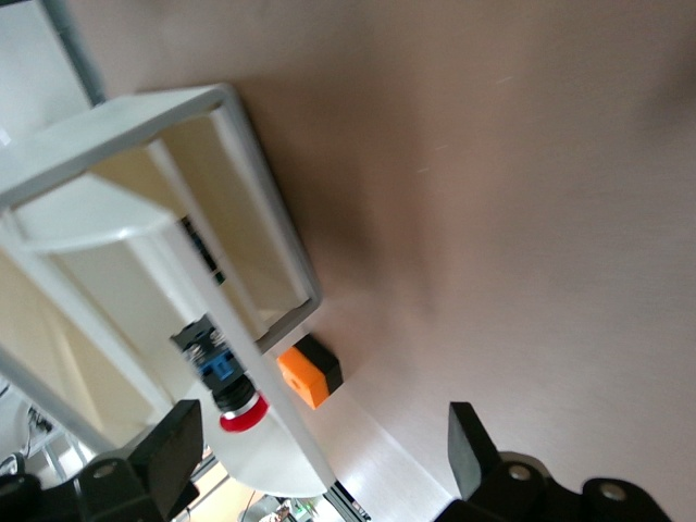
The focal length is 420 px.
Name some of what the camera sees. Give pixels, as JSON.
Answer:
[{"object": "button", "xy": [224, 374]}]

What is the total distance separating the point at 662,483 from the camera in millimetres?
278

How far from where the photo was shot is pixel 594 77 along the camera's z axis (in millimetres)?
174

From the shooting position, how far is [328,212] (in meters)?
0.405

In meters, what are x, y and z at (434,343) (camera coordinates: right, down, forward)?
(0.078, 0.073, 0.397)

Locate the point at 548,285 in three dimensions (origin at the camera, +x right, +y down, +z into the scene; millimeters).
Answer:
(120, 12, 255)

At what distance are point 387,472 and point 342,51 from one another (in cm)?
76.5

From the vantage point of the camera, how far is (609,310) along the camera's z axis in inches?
9.16

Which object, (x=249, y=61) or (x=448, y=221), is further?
(x=249, y=61)

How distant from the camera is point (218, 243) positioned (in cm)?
42.9

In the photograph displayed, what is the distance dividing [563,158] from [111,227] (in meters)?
0.247

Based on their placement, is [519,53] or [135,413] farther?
[135,413]

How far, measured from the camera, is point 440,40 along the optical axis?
0.709 ft

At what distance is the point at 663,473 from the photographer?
0.272 meters

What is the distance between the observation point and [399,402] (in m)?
0.550

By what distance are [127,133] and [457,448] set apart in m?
0.342

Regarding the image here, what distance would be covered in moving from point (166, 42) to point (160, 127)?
16.8 cm

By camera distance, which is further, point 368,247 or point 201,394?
point 201,394
